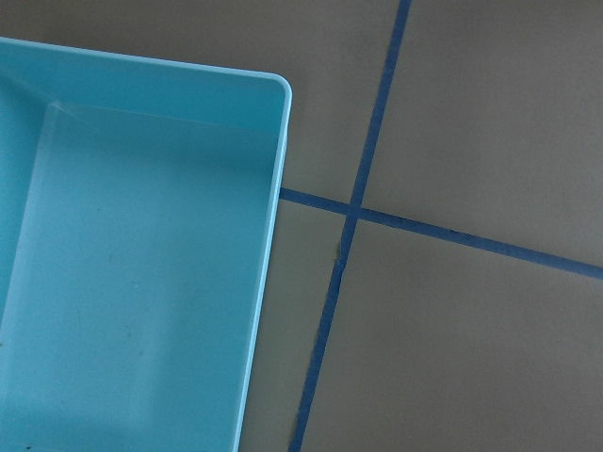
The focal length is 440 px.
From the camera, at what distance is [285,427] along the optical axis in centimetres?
37.3

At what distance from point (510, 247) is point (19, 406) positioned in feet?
1.481

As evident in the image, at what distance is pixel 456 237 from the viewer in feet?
1.253

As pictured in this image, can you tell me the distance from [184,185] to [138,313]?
11.9 cm

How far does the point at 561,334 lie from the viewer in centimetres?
37.3

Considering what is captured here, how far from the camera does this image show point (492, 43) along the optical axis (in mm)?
395

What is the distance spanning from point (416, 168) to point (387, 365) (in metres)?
0.175

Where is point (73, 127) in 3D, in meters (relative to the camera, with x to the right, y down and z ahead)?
(-0.210, -0.089, 0.398)

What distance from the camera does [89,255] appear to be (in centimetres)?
38.8

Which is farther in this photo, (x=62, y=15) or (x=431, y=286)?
(x=62, y=15)

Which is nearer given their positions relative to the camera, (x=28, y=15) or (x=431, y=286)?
(x=431, y=286)

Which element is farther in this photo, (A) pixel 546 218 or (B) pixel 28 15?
(B) pixel 28 15

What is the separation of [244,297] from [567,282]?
11.04 inches

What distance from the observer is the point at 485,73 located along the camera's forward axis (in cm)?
39.3

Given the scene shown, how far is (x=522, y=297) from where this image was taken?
14.82 inches

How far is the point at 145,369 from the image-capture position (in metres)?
0.378

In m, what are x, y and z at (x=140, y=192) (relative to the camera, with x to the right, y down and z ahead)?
(-0.145, -0.029, 0.391)

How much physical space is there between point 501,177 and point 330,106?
0.165 meters

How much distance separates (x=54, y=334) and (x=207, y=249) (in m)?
0.155

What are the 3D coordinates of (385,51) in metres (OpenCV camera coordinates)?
(0.076, -0.158, 0.397)

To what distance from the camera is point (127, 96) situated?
0.367 m
